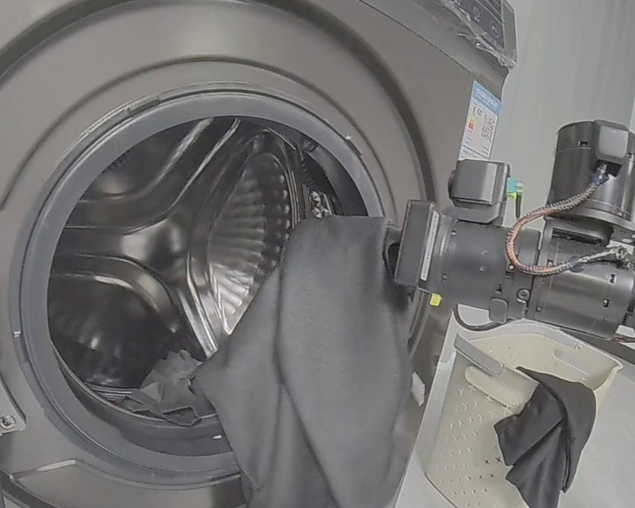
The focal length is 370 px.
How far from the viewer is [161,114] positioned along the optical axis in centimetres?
22.4

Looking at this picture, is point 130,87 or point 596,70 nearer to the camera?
point 130,87

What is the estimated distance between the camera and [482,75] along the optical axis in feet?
1.239

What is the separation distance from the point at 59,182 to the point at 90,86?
2.31 inches

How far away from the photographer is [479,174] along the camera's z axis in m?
0.218

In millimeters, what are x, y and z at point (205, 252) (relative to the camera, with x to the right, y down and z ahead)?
(-166, -6, 553)

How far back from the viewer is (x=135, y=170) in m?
0.484

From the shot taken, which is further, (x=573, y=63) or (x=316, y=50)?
(x=573, y=63)

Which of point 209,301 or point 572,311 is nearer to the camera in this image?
point 572,311

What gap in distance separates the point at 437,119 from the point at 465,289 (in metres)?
0.215

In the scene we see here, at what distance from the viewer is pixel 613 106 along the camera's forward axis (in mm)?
1663

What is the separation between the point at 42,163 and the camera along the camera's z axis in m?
0.193

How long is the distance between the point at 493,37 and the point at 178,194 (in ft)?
1.401

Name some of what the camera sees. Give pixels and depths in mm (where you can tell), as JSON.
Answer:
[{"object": "drum", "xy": [161, 246], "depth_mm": 511}, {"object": "dark garment", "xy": [307, 389]}, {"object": "laundry basket", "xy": [477, 420], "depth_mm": 571}]

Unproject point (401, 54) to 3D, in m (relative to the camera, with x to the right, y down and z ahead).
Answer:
(0.067, -0.176, 0.311)

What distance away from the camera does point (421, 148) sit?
0.357m

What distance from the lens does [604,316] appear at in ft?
0.545

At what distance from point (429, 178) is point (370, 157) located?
0.250 ft
